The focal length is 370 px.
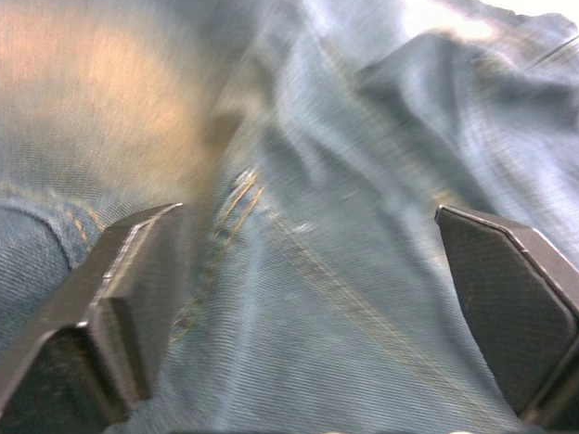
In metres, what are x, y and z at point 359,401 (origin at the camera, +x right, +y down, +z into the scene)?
(0.030, 0.078, 0.155)

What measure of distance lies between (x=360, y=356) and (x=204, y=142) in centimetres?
12.5

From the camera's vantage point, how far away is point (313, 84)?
0.216 metres

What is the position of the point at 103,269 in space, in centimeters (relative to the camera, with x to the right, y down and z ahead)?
(-3.1, 0.9, 6.0)

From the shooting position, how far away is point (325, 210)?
7.46 inches

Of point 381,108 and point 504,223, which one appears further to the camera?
point 381,108

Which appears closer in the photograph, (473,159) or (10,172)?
(10,172)

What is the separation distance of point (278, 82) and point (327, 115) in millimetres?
34

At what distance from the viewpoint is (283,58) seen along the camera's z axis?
209 mm

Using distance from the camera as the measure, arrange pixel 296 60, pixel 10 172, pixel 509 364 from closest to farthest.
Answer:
pixel 509 364 < pixel 10 172 < pixel 296 60

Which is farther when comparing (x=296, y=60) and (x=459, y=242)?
(x=296, y=60)

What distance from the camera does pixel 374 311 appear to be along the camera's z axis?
17.5 centimetres

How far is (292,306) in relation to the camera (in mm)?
165

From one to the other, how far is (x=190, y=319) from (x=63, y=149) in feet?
0.297

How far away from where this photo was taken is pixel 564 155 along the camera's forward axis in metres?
0.251

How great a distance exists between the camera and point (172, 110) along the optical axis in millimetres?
181

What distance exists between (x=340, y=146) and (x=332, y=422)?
0.452 feet

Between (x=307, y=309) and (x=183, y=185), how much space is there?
0.263 ft

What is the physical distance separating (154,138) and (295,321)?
0.349ft

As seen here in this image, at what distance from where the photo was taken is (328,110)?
214 mm

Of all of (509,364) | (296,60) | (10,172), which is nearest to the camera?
(509,364)

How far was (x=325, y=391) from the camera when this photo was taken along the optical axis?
153mm

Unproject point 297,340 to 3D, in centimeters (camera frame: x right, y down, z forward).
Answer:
(0.3, 5.4, 15.9)
